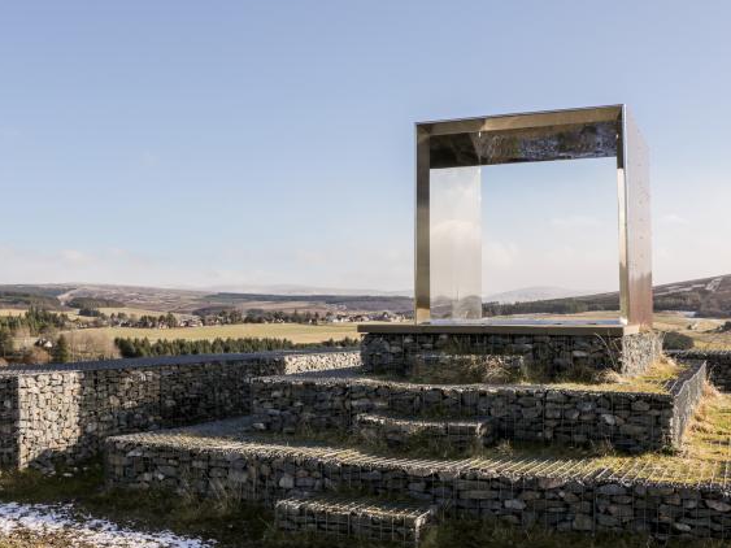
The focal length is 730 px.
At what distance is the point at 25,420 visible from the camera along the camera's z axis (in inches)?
449

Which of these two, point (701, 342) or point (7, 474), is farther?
point (701, 342)

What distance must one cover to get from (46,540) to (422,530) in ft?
13.8

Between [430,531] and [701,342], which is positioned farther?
[701,342]

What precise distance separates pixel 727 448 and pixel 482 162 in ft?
22.8

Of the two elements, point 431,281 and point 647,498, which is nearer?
point 647,498

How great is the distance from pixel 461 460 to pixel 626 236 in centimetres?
490

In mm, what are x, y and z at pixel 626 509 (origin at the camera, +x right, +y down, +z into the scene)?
(2595, 2341, 7199)

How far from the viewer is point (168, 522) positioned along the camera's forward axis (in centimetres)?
876

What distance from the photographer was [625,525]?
7195mm

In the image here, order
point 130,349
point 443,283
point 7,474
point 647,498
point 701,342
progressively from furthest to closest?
point 130,349, point 701,342, point 443,283, point 7,474, point 647,498

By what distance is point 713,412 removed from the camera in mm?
11797

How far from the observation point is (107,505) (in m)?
9.68

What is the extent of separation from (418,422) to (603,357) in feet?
9.73

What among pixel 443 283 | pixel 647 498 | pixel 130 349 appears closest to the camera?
pixel 647 498

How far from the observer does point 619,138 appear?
38.6 feet

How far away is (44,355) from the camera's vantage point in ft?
87.0

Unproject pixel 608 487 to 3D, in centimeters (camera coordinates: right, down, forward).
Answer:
(245, 215, 730)

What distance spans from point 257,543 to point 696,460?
5.03m

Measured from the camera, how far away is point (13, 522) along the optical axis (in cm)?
901

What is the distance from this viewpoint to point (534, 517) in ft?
24.6

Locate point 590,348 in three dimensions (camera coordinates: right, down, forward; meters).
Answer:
(3.22, 1.07, 10.35)

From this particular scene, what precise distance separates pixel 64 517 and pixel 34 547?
1.31 meters
